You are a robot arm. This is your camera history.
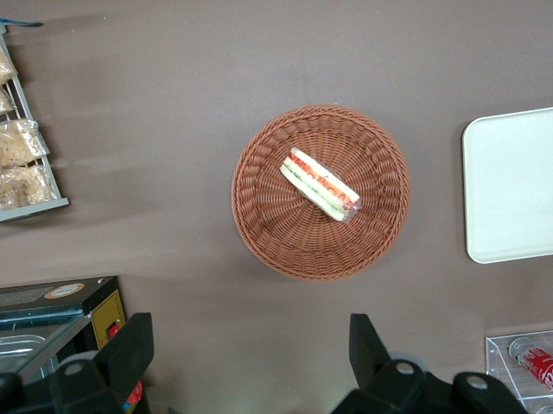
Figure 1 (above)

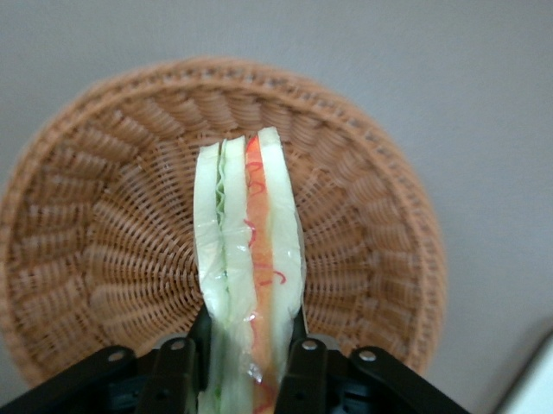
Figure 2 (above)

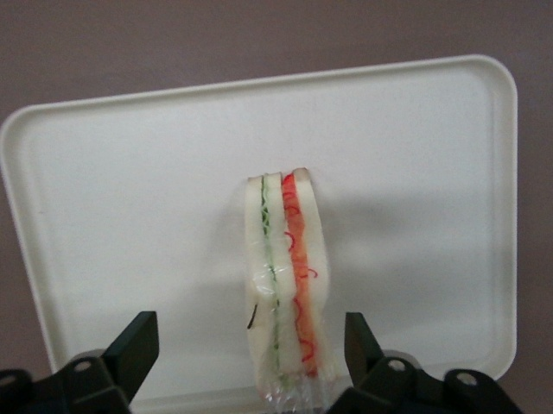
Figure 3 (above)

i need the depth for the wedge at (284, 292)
21.2 cm
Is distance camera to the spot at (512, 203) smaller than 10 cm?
nope
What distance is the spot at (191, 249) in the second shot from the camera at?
25.0 cm
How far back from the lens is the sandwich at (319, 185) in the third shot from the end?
50.6 cm
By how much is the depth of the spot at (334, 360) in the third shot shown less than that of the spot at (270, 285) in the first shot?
41.8 cm
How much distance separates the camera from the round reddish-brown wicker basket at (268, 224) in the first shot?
60.0 cm
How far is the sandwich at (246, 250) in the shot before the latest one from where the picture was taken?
14.5 cm
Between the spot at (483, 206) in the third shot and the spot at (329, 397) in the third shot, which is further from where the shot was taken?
the spot at (483, 206) in the third shot
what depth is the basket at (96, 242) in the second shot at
25.1 cm
